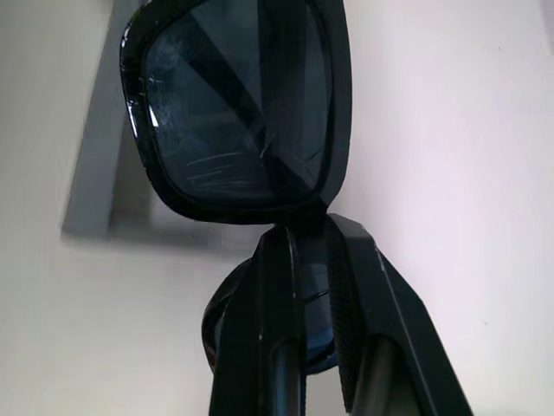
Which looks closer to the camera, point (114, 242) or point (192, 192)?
point (192, 192)

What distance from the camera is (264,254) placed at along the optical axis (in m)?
0.075

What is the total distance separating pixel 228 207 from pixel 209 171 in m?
0.011

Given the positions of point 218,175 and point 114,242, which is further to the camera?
point 114,242

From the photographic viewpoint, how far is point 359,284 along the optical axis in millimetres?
65

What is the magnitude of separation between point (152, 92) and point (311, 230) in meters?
0.056

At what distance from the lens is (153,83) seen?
89 millimetres

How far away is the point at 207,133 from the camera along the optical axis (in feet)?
0.304

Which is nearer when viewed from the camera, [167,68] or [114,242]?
[167,68]

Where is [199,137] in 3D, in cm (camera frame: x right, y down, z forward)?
(-2.0, -1.9, 9.3)

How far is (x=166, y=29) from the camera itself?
0.086m

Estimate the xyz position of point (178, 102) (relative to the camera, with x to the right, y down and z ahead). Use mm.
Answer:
(-25, -28, 91)

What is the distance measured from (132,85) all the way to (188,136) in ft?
0.063

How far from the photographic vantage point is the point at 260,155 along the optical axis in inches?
3.69

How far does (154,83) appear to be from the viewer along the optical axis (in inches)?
3.50

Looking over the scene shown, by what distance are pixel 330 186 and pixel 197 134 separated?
0.040 m

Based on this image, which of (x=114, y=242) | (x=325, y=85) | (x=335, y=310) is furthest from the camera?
(x=114, y=242)

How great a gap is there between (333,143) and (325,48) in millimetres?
27

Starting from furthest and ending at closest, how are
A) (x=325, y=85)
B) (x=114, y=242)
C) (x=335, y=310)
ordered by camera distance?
(x=114, y=242) > (x=325, y=85) > (x=335, y=310)

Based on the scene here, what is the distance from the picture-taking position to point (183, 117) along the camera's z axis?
92 millimetres

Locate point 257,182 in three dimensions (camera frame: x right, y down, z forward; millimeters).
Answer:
(-4, -7, 94)

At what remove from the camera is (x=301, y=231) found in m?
0.095
